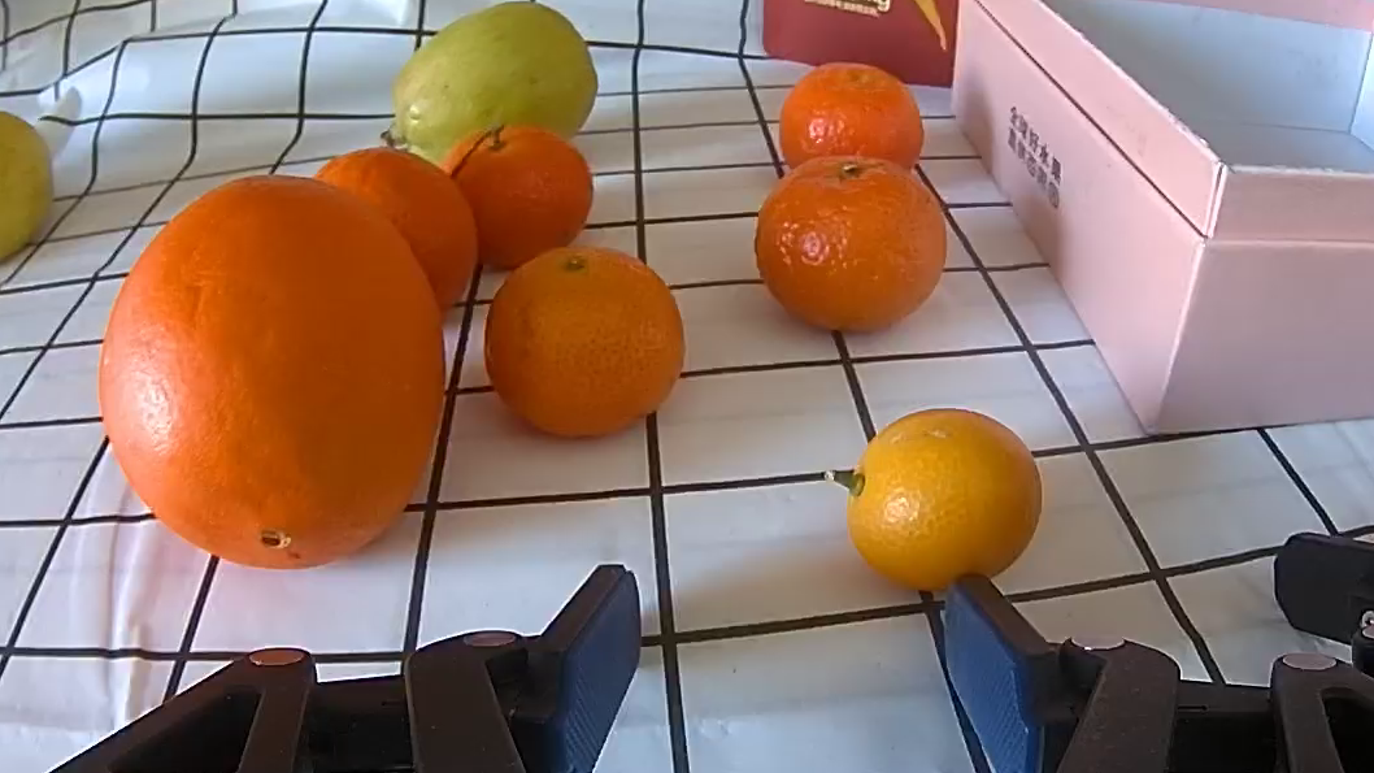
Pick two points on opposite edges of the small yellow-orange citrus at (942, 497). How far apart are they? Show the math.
Actual span: about 3.5 cm
Edge pixels: (847, 522), (1039, 473)
Apparent span = sqrt((1039 - 847)^2 + (522 - 473)^2) = 198 px
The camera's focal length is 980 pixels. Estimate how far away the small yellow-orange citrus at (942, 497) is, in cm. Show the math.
Depth = focal length * actual span / apparent span = 980 * 3.5 / 198 = 17.3 cm
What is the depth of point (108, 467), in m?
0.196
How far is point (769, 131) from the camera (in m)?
0.350
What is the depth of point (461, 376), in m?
0.229
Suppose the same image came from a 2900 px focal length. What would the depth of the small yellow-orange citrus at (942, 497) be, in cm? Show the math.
Depth = focal length * actual span / apparent span = 2900 * 3.5 / 198 = 51.3 cm
